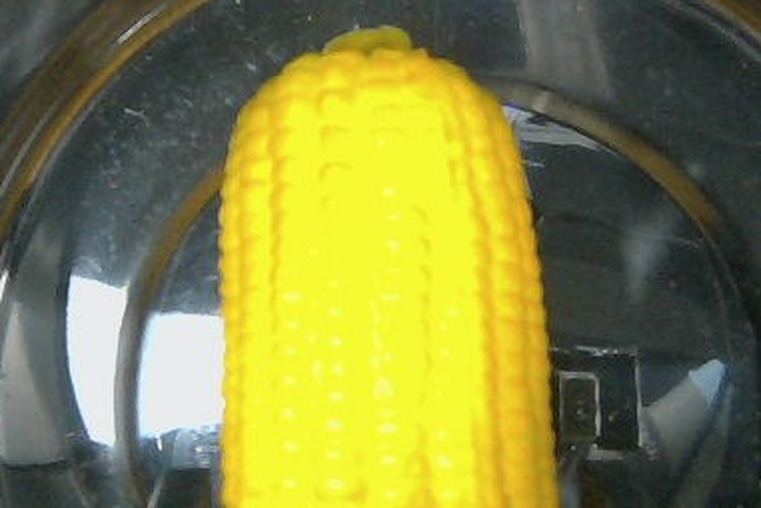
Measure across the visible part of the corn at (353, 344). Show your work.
True size ~ 5.1 cm
Opposite edges: (226, 350), (546, 337)
Size in pixels = sqrt((546 - 226)**2 + (350 - 337)**2) = 320 px
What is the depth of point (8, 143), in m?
0.177
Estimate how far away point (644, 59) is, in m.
0.182
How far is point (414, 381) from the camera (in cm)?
13.4
